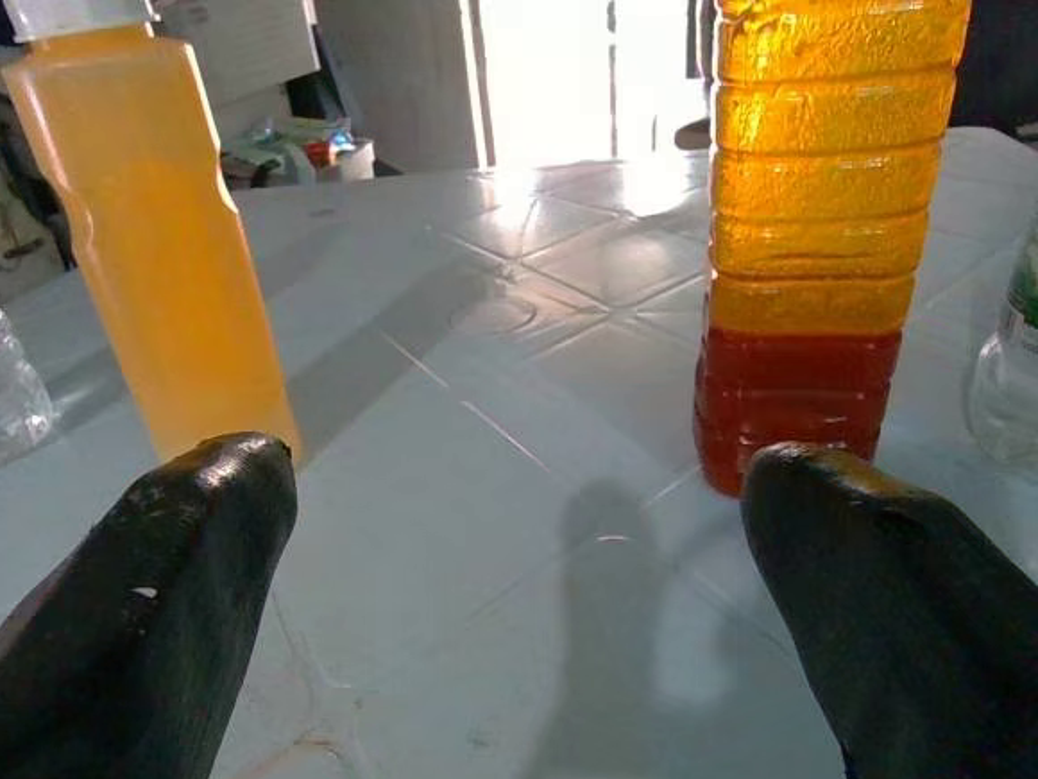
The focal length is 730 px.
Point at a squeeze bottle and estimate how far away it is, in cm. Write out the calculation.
Location: (144, 233)
Opposite edges: (71, 248), (233, 201)
Size in pixels = √((233 − 71)² + (248 − 201)²) = 169 px
True size ≈ 5.0 cm
Depth = focal length × true size / size in pixels = 730 × 5.0 / 169 = 21.6 cm
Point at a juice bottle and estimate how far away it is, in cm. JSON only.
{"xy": [824, 233], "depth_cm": 19.8}
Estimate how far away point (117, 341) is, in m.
0.23
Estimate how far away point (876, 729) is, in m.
0.07
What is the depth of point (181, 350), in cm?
23.9
